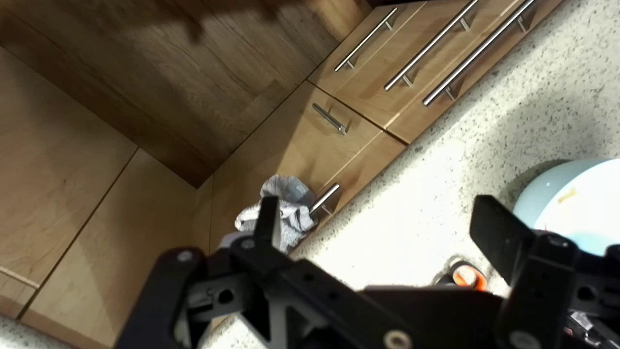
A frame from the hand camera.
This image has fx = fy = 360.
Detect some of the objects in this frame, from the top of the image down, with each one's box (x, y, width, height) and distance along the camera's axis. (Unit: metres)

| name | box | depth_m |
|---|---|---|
| wooden cabinet | [388, 0, 174, 143] | 0.534 |
| wooden cabinet | [0, 0, 370, 187] | 1.177 |
| wooden cabinet | [332, 0, 186, 127] | 0.633 |
| wooden cabinet | [308, 1, 116, 94] | 0.977 |
| wooden cabinet | [0, 48, 136, 240] | 0.765 |
| wooden cabinet | [210, 82, 172, 169] | 0.862 |
| wooden cabinet | [332, 132, 73, 80] | 0.545 |
| wooden cabinet | [22, 150, 174, 198] | 0.535 |
| light blue bowl | [513, 159, 95, 69] | 0.412 |
| gray cloth towel | [234, 175, 83, 77] | 0.583 |
| wooden cabinet | [191, 176, 22, 77] | 0.922 |
| orange and black object | [435, 260, 53, 31] | 0.498 |
| wooden cabinet | [0, 273, 35, 45] | 0.463 |

